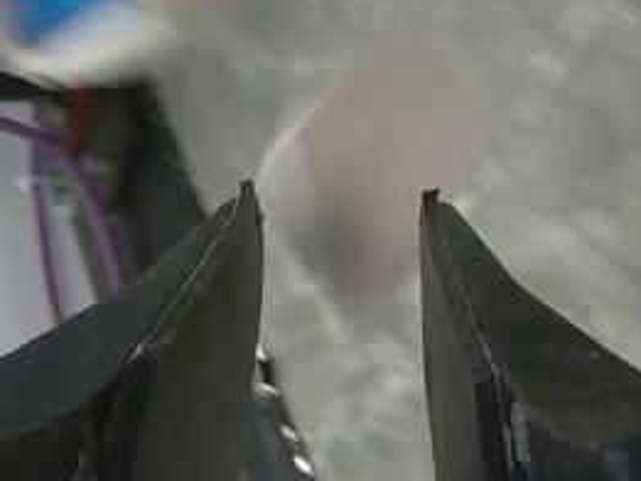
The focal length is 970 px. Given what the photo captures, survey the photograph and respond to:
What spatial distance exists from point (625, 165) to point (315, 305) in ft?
0.458

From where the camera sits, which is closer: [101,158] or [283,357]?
[283,357]

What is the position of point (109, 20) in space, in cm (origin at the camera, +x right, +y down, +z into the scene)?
(-2.7, -2.8, 12.2)

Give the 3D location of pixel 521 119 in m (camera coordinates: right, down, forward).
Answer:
(0.047, -0.029, 0.224)

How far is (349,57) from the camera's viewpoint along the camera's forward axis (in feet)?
0.935

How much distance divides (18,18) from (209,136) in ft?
0.776

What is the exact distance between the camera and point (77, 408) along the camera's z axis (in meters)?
0.074

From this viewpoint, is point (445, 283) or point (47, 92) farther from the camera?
point (47, 92)

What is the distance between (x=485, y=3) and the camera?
0.757ft

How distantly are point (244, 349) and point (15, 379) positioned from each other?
0.056 metres

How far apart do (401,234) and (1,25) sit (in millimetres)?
148

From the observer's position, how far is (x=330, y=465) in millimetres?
320

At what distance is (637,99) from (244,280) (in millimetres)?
102

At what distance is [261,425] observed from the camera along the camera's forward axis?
0.356 m

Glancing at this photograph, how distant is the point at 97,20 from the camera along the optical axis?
0.124 m

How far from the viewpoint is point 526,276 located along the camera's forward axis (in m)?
0.229

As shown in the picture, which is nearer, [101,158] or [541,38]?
[541,38]

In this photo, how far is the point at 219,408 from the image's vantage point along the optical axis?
0.118 meters

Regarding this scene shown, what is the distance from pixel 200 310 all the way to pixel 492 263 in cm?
3.5

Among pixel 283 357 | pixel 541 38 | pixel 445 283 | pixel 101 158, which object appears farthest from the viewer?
pixel 101 158

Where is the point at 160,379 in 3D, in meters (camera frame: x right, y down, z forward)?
(-0.014, 0.012, 0.087)

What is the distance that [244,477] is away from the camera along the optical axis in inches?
14.65

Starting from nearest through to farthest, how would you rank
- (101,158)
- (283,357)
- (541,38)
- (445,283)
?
(445,283)
(541,38)
(283,357)
(101,158)
